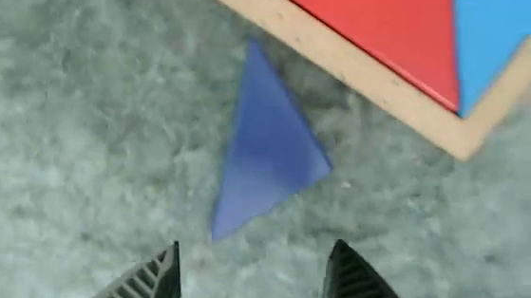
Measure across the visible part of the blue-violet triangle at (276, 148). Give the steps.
Actual size ≈ 3.2 cm
Edges: (232, 139), (329, 159)
Apparent size = sqrt((329 - 232)^2 + (159 - 139)^2) = 99 px
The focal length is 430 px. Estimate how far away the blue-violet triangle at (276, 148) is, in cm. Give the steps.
Distance = focal length * actual size / apparent size = 430 * 3.2 / 99 = 13.9 cm
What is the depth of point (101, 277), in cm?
16.7
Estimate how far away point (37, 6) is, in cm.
13.3
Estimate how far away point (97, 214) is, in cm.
15.7
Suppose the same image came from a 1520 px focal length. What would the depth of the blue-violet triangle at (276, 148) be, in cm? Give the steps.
Distance = focal length * actual size / apparent size = 1520 * 3.2 / 99 = 49.1 cm
